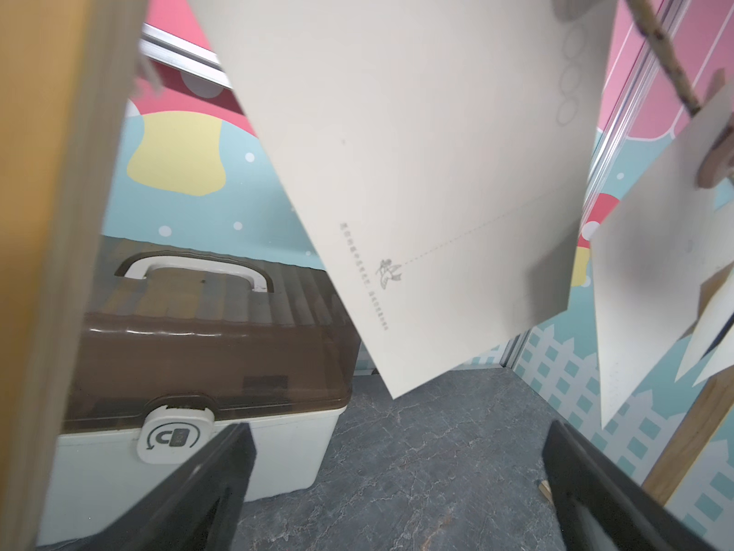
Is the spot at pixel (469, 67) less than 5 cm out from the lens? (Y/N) N.
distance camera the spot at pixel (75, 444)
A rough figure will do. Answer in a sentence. The camera is separated from the spot at pixel (75, 444) by 25 cm.
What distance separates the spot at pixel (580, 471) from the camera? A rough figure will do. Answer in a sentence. The distance between the lens and the spot at pixel (580, 471) is 8 cm.
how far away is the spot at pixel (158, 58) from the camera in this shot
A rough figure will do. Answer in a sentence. The camera is separated from the spot at pixel (158, 58) by 35 cm.
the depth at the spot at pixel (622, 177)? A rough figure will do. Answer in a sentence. In camera coordinates, the spot at pixel (622, 177) has a depth of 68 cm.
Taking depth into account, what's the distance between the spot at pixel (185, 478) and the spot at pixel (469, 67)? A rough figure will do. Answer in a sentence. The spot at pixel (185, 478) and the spot at pixel (469, 67) sit about 13 cm from each other.
